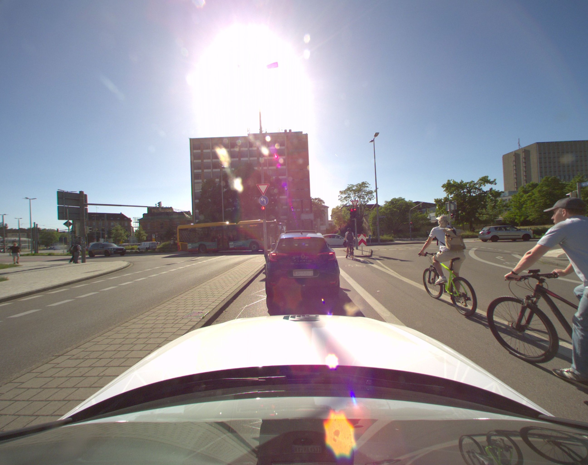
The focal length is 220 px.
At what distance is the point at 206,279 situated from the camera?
759cm

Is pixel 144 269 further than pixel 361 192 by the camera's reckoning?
No

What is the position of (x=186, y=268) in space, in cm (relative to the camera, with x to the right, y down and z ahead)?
(-558, 184, 1097)

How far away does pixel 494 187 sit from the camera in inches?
1690

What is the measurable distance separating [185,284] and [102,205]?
68.4ft

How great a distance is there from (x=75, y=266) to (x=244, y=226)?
12523 mm

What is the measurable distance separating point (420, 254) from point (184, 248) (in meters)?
23.9

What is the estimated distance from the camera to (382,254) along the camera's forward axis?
558 inches

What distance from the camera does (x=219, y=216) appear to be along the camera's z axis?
49805 mm

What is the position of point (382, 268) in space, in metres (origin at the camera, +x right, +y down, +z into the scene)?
(3.41, 1.51, 8.94)

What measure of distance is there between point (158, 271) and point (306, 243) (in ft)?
29.5

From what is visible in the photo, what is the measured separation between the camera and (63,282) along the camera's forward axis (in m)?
8.40

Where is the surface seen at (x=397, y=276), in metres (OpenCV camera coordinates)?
(3.36, 1.50, 7.42)

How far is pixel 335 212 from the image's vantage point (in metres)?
78.5

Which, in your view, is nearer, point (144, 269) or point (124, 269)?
point (144, 269)

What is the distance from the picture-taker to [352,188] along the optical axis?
6861cm

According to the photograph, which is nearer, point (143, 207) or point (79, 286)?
point (79, 286)

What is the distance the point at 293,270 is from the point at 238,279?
2556 mm

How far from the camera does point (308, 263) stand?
16.3 ft

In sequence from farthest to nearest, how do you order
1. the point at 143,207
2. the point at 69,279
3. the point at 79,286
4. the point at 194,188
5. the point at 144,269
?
the point at 194,188, the point at 143,207, the point at 144,269, the point at 69,279, the point at 79,286

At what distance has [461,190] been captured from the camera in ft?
154

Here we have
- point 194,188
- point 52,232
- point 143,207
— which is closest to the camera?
point 143,207

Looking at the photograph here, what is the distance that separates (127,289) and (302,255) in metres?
5.96
